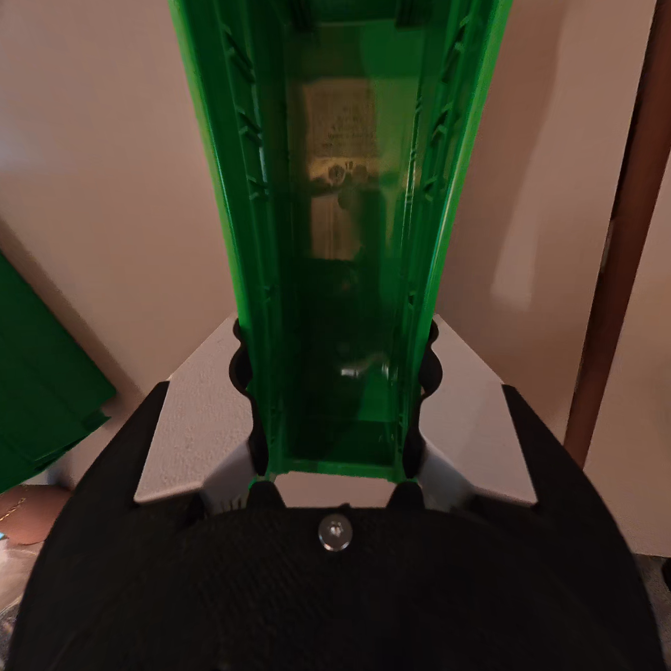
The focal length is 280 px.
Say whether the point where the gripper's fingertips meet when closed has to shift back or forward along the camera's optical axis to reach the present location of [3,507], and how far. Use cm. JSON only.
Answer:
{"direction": "forward", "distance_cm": 28.0}

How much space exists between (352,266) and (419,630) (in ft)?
0.55

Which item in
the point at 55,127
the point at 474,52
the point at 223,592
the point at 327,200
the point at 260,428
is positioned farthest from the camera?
the point at 55,127

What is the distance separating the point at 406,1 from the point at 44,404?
16.85 inches

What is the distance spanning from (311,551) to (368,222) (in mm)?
169

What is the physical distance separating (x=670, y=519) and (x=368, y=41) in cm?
45.5

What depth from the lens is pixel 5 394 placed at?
264 millimetres

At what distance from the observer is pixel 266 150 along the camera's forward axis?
0.14m

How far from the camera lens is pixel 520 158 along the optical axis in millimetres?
168

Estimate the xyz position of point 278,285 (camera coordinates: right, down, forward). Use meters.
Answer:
(-0.032, -0.028, 0.158)

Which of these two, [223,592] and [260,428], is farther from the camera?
[260,428]

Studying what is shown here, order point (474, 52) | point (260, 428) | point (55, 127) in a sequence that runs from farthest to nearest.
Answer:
point (55, 127), point (474, 52), point (260, 428)

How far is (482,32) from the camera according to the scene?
0.09 metres

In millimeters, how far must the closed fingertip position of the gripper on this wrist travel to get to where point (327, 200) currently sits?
72

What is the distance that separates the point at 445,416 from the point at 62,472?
0.68 meters

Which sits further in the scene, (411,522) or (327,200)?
(327,200)

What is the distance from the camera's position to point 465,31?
0.333ft

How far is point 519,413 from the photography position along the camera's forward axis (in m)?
0.08

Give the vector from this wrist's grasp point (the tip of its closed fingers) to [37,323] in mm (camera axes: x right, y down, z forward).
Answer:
(-319, 2, 148)

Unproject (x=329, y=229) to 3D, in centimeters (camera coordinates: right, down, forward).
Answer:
(-0.4, -6.7, 17.9)

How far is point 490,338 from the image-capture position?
8.71 inches

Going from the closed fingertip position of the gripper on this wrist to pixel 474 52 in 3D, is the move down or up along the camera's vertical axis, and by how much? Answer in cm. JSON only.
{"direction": "up", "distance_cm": 8.2}

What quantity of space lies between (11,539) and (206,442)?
0.71 metres

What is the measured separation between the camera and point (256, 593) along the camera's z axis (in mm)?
43

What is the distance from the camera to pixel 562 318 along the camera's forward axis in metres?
0.20

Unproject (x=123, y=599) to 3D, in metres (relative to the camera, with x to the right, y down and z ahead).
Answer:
(-0.031, 0.039, 0.042)

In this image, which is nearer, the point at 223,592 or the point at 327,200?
the point at 223,592
